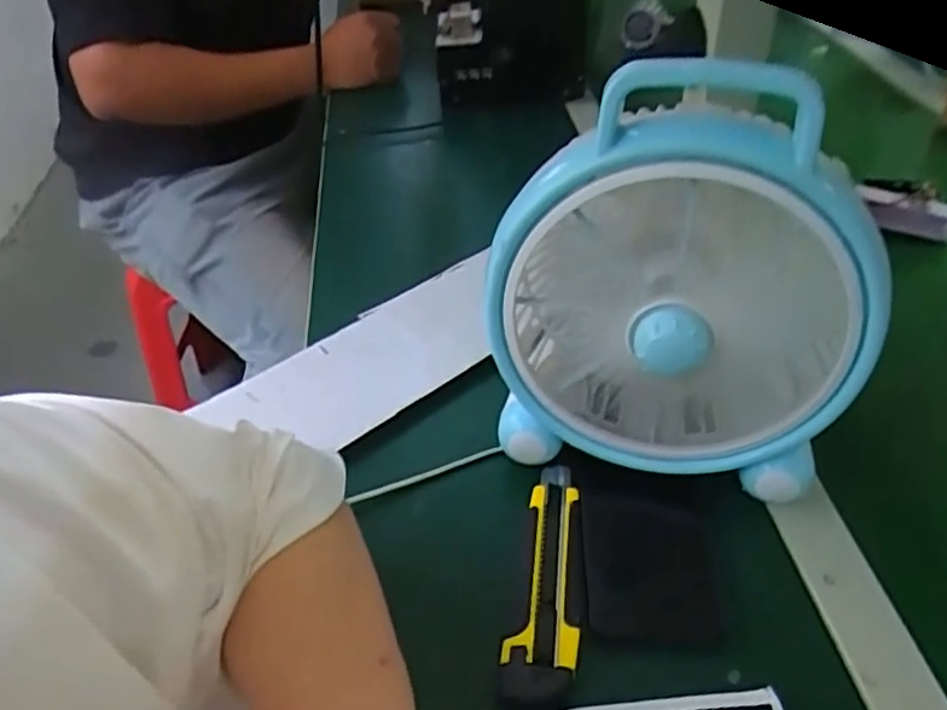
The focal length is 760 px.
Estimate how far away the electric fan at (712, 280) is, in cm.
43.0
